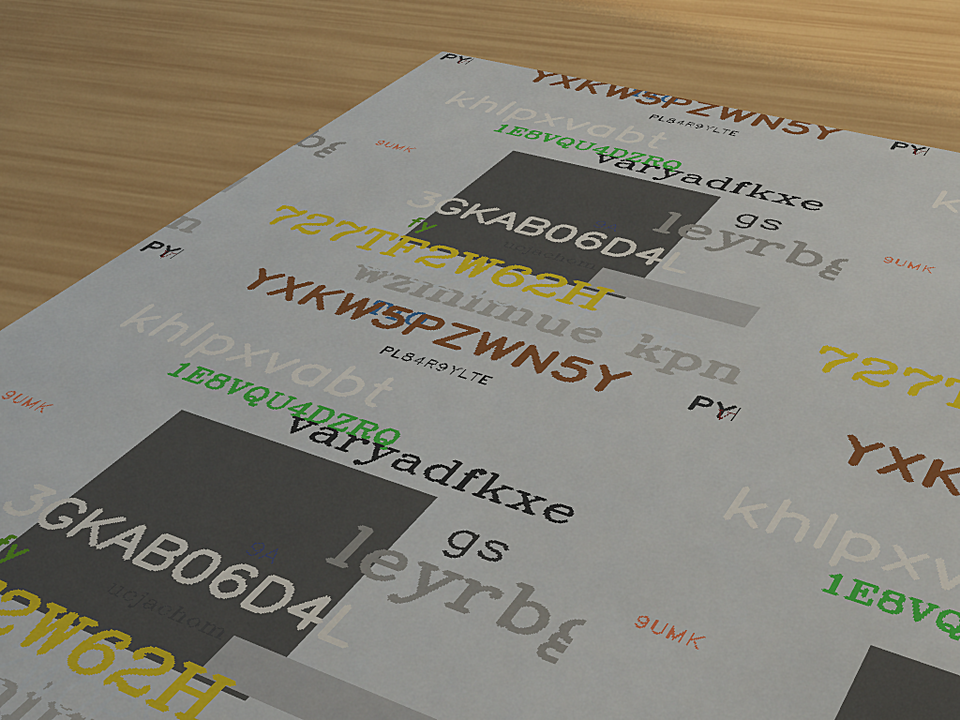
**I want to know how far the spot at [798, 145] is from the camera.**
About 37.9 centimetres.

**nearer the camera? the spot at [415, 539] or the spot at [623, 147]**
The spot at [415, 539].

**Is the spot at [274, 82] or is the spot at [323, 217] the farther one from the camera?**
The spot at [274, 82].

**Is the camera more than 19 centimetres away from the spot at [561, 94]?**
Yes.

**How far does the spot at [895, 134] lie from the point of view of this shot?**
About 38.4 centimetres.

